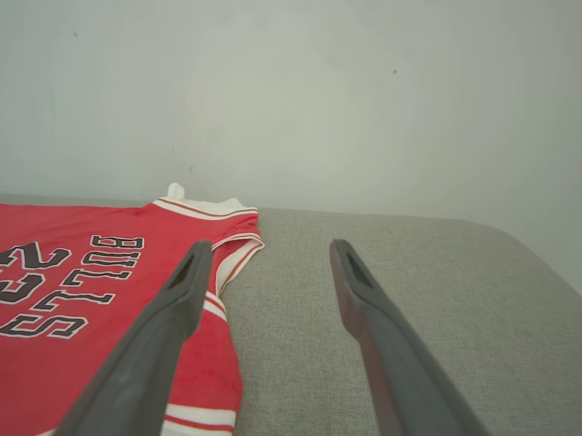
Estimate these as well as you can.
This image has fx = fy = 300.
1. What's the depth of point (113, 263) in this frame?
11.8 inches
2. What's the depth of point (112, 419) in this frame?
2.1 inches
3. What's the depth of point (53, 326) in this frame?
9.1 inches
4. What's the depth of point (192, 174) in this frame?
24.0 inches
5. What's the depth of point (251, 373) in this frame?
8.5 inches
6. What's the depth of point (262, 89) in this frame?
21.0 inches
